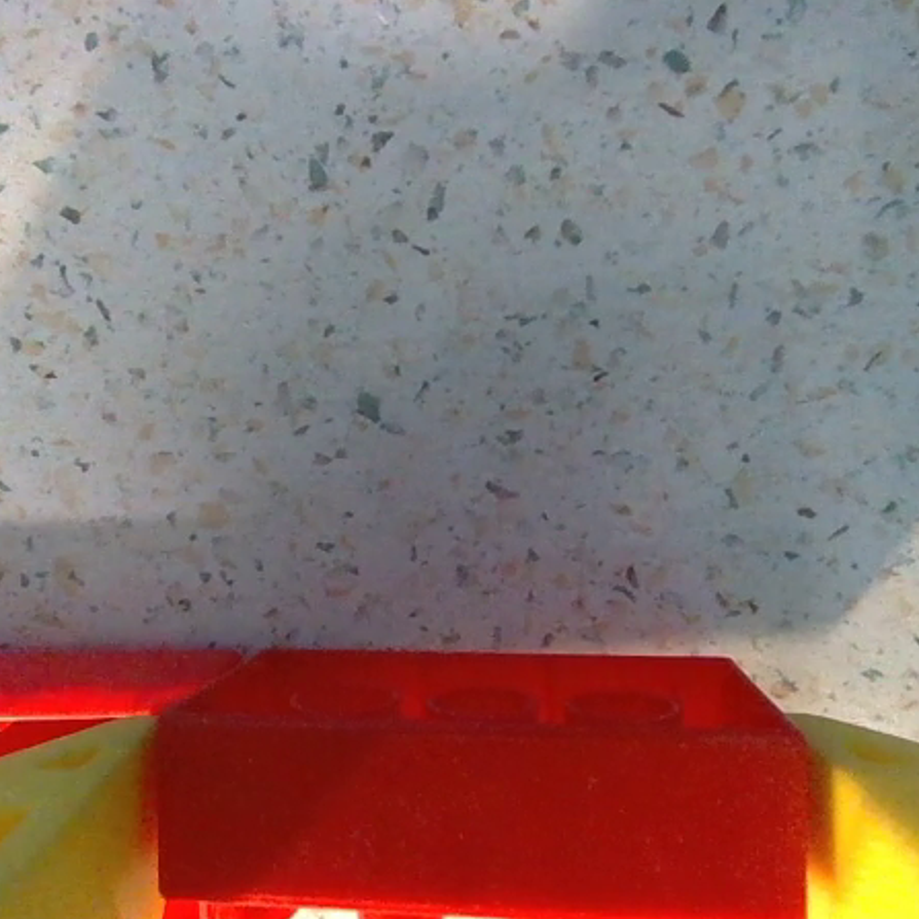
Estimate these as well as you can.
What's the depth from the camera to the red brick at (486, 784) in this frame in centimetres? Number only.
7.6
